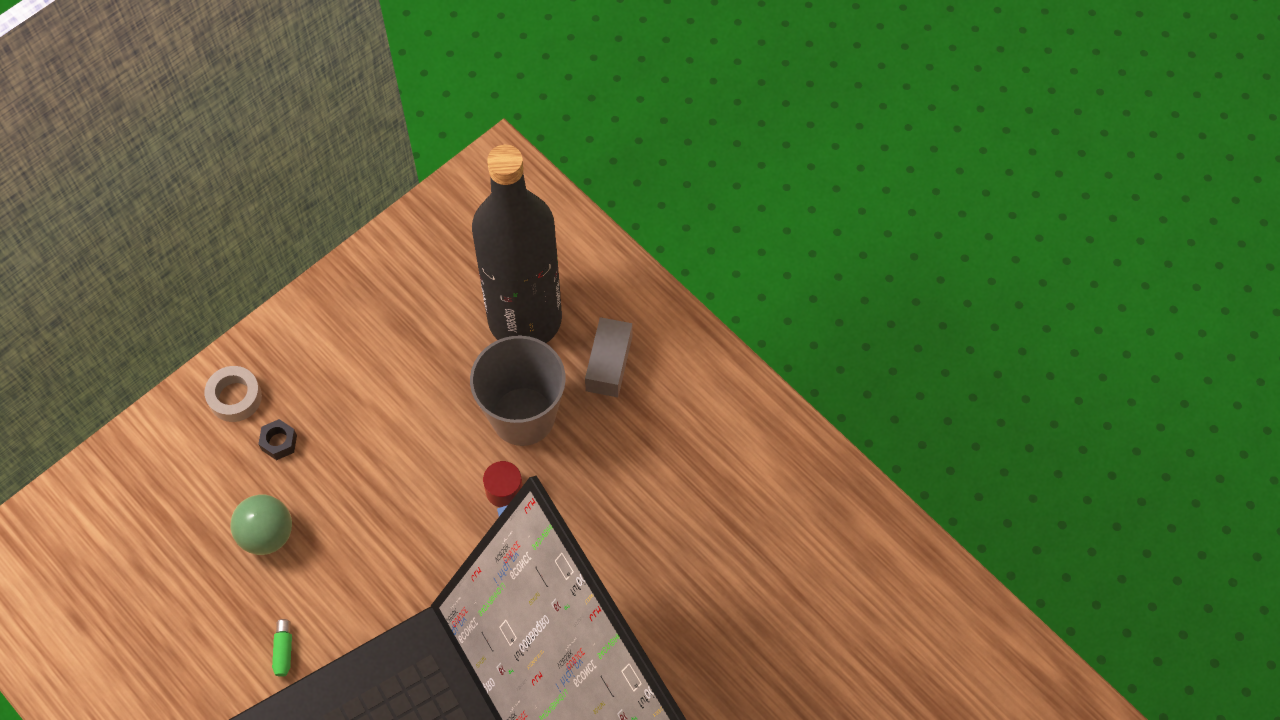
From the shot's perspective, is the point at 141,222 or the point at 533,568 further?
the point at 141,222

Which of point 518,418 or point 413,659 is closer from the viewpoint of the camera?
point 413,659

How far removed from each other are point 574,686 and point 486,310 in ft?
1.351

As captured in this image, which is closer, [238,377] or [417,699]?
[417,699]

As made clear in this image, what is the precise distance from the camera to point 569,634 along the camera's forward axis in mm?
1437

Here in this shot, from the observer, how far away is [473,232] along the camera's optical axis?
1544 mm

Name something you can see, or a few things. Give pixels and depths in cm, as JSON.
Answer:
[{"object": "block", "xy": [608, 357], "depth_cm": 166.6}, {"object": "bottle", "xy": [516, 253], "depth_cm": 152.8}]

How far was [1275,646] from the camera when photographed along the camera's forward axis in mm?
2279

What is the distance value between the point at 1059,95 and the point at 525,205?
140.6 cm

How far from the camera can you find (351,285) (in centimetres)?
173.3

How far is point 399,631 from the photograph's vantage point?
1.567m

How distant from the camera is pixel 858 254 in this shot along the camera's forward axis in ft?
8.298

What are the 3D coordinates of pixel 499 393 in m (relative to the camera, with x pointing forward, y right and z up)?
(1.668, -0.139, -0.033)

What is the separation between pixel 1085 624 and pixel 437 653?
108.1 centimetres

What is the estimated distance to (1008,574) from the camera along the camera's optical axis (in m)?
2.320

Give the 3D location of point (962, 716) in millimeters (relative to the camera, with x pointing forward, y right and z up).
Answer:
(1549, 296, -327)

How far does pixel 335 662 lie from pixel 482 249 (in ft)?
1.323

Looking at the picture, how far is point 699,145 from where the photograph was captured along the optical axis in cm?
260.9
